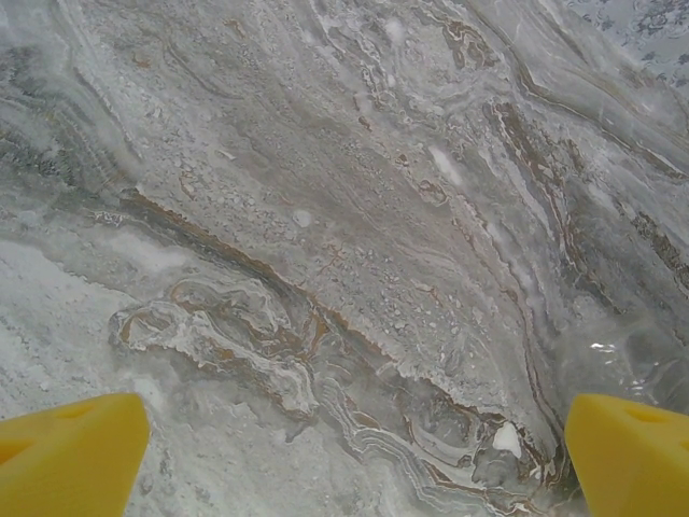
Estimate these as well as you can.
**Question:** Please estimate how far pixel [460, 352] lies from pixel [664, 306]. Measure in cm. Round it. Tell me briefly.
**Answer:** The actual distance between pixel [460, 352] and pixel [664, 306] is close to 21 centimeters.

**Question:** how about pixel [540, 199], is it farther than 20 centimeters from the camera
**Answer:** yep

**Question:** Which one is deeper in the image, pixel [30, 44] or pixel [498, 50]? Tell me briefly.
**Answer:** Comparing pixel [498, 50] with pixel [30, 44], the object at greater depth is pixel [498, 50].

**Question:** Which is more close to camera, pixel [460, 352] or pixel [177, 362]? Tell me briefly.
**Answer:** Between pixel [177, 362] and pixel [460, 352], the nearer to the camera turns out to be pixel [177, 362].

**Question:** how far is it pixel [498, 50] to pixel [177, 362]
Measure in cm. Round it. Tell me briefly.
**Answer:** In the real scene, pixel [498, 50] and pixel [177, 362] are separated by 34 centimeters, point to point.

